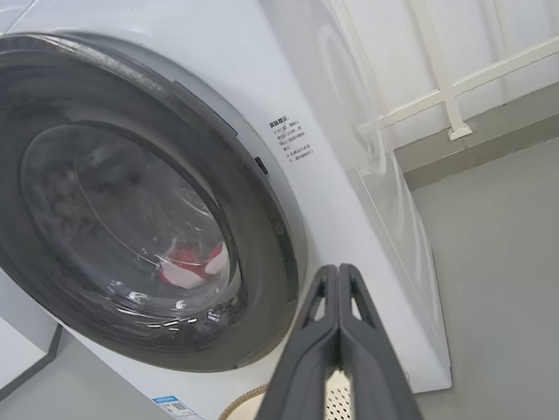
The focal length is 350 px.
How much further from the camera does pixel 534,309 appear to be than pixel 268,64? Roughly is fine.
by 0.22 meters
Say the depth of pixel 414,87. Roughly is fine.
It's 1.21 meters away.
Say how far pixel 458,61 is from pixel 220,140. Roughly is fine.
Straight line: 1.12 meters.
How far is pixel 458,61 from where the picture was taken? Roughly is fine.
It's roughly 1.13 meters from the lens.
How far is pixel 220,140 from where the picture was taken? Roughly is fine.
Pixel 220,140 sits about 0.33 meters away.
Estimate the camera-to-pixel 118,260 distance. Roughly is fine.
Close to 0.62 meters.
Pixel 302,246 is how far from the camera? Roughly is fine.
About 0.41 meters from the camera.
